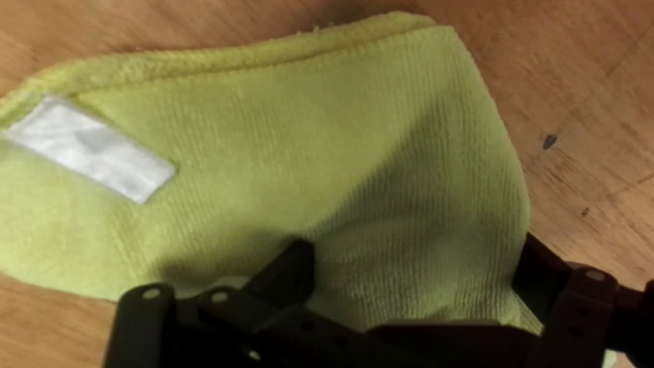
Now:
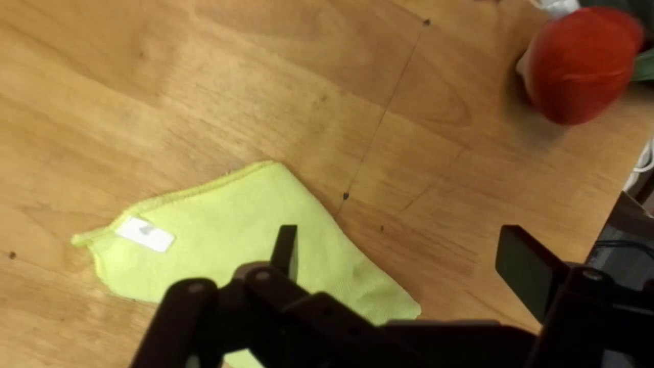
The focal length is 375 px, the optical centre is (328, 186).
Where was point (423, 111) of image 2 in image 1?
out of view
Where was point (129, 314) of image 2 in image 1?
[57, 310]
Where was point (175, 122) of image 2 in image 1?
out of view
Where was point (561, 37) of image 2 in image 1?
out of view
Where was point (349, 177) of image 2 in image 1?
[569, 105]
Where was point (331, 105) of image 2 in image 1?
out of view
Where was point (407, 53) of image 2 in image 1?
out of view
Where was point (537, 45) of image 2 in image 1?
out of view
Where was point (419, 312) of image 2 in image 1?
hidden
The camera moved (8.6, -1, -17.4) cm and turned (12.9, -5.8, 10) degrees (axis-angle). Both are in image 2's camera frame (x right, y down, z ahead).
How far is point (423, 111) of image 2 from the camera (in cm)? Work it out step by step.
Same point in image 1: out of view, so can't triangulate
Estimated depth: about 31.5 cm
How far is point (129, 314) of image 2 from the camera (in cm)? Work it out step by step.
Same point in image 1: (57, 310)
Lens distortion: small
Without the rotation = (57, 310) rotated by (-12.9, 5.8, -10) degrees = (117, 447)
Parallax in y = 447 - 314 = 133 px
Pixels from centre = 447 - 186 = 261 px
Depth = (focal length * move down - pixels from centre * move ahead) / parallax = (375 * (-1) - 261 * (-17.4)) / 133 = (-375 - (-4541.4)) / 133 = 4166.4 / 133 = 31.3 cm
